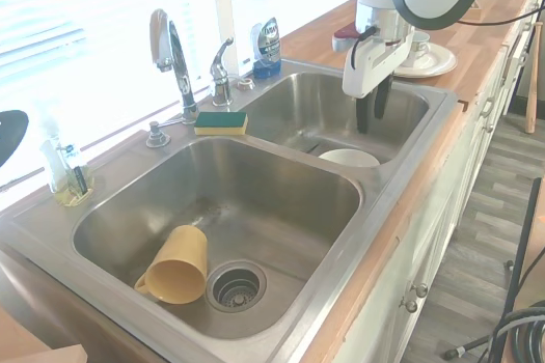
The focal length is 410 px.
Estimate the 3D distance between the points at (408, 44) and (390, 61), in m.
0.076
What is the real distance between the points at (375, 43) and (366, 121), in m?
0.148
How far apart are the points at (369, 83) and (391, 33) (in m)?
0.082
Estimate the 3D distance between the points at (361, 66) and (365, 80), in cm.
2.6
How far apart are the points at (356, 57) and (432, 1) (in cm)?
14.6
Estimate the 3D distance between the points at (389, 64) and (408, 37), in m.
0.077
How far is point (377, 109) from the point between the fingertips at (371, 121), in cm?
3.4
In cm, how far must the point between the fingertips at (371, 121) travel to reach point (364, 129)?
4.0
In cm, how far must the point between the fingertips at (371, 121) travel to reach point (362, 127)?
4.1
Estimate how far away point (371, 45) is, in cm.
61.6
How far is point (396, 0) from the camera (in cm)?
53.0
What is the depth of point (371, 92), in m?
0.683
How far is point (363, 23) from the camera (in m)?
0.636
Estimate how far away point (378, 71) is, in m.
0.660
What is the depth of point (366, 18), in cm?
62.7
